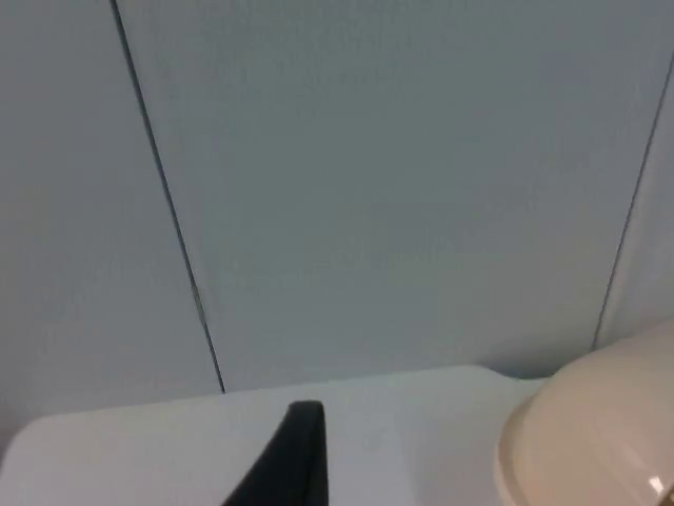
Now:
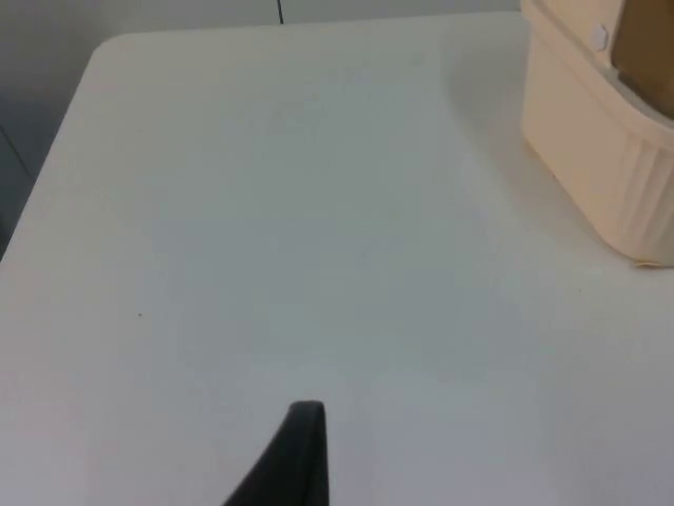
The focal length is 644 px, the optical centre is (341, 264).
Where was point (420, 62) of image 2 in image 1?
[378, 448]
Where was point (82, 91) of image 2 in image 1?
out of view
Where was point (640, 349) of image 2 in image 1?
out of view
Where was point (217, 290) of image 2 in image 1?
out of view
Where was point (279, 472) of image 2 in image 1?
on the gripper
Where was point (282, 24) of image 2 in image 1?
[224, 394]
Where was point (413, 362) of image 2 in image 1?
out of view
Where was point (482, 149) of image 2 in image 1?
out of view
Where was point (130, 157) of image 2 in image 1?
out of view
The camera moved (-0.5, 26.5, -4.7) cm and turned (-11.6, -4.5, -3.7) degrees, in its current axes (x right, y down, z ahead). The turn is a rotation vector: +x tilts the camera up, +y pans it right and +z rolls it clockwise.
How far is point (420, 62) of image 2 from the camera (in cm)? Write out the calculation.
Same point in image 1: (378, 448)
Lens distortion: small
Corrected for the turn = (378, 448) rotated by (11.6, 4.5, 3.7) degrees = (419, 317)
Parallax in y = 317 − 62 = 255 px
Pixels from centre = 317 − 264 = 53 px
Depth = (focal length × move down − pixels from centre × move ahead) / parallax = (644 × 26.5 − 53 × (-4.7)) / 255 = (17066 − (-249.1)) / 255 = 17315.1 / 255 = 67.9 cm
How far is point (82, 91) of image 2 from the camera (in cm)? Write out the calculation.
Same point in image 1: out of view, so can't triangulate
Depth by eye ≈ 68.9 cm
